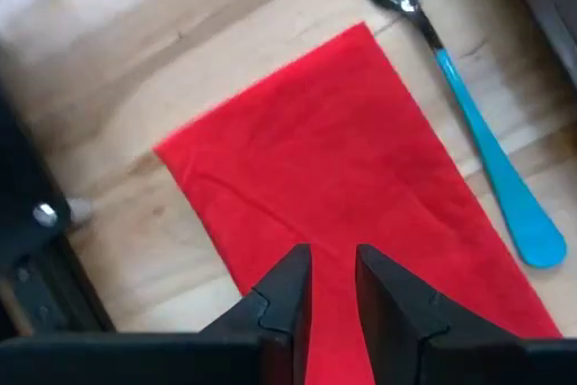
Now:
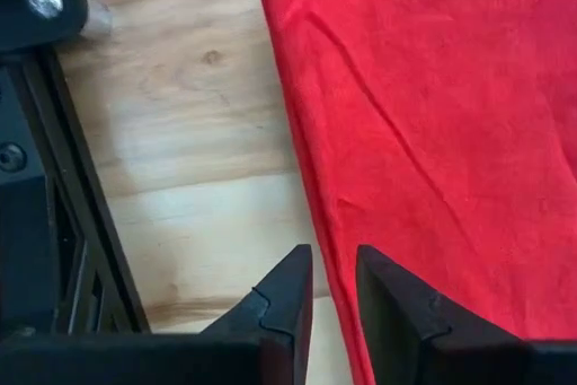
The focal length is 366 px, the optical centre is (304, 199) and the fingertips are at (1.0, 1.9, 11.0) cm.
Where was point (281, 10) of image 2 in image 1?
[181, 176]
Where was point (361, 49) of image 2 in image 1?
[244, 182]
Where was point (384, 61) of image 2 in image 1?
[263, 184]
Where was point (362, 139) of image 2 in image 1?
[263, 239]
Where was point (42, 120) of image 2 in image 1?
[59, 285]
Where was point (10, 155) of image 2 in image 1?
[42, 314]
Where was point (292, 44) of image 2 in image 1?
[193, 195]
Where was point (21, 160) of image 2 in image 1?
[49, 314]
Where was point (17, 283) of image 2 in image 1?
out of view
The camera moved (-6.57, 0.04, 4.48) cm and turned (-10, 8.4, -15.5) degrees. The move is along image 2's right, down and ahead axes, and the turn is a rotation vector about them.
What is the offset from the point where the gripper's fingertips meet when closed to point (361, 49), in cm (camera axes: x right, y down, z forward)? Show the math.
Same point in image 1: (244, 182)
Lens distortion: small
Without the rotation = (244, 182) rotated by (10, -8.4, 15.5) degrees = (201, 92)
Shift in x = 201 - 361 = -160 px
Pixels from centre = 201 - 304 = -103 px
Depth = (focal length × move right - pixels from centre × move ahead) / shift = (366 × (-6.57) - (-103) × 4.48) / (-160) = (-2404.62 - (-461.44)) / (-160) = -1943.18 / (-160) = 12.1 cm
Right of the camera = (x - centre x) × depth / focal length = (361 - 304) × 12.1 / 366 = 1.9 cm
Down from the camera = (y - centre y) × depth / focal length = (49 - 199) × 12.1 / 366 = -5.0 cm
Offset = (right, down, depth) - fingertips = (1.9, -5.0, 12.1) - (1.0, 1.9, 11.0) = (0.9, -6.9, 1.1) cm
Between the fingers? no
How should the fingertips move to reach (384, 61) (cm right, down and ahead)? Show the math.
Same point in image 1: (263, 184)
Lens distortion: small
Without the rotation = (263, 184) rotated by (10, -8.4, 15.5) degrees = (221, 100)
Shift in x = 221 - 384 = -163 px
Pixels from centre = 221 - 304 = -83 px
Depth = (focal length × move right - pixels from centre × move ahead) / shift = (366 × (-6.57) - (-83) × 4.48) / (-163) = (-2404.62 - (-371.84)) / (-163) = -2032.78 / (-163) = 12.5 cm
Right of the camera = (x - centre x) × depth / focal length = (384 - 304) × 12.5 / 366 = 2.7 cm
Down from the camera = (y - centre y) × depth / focal length = (61 - 199) × 12.5 / 366 = -4.7 cm
Offset = (right, down, depth) - fingertips = (2.7, -4.7, 12.5) - (1.0, 1.9, 11.0) = (1.7, -6.6, 1.5) cm
Between the fingers? no
